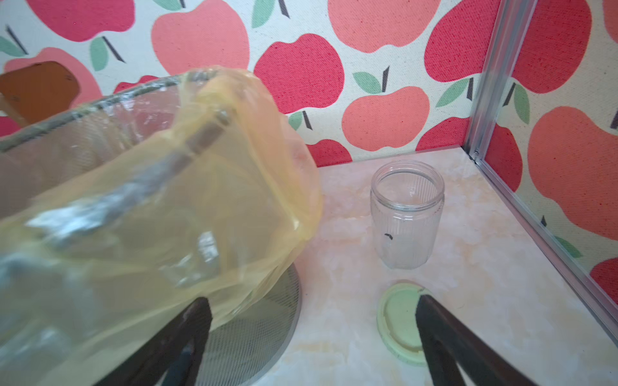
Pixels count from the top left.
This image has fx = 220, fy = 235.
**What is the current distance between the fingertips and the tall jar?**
Approx. 18.4 cm

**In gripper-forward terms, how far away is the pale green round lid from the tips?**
Approx. 9.9 cm

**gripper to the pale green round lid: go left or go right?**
Right

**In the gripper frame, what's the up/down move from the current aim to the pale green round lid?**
17.1 cm down

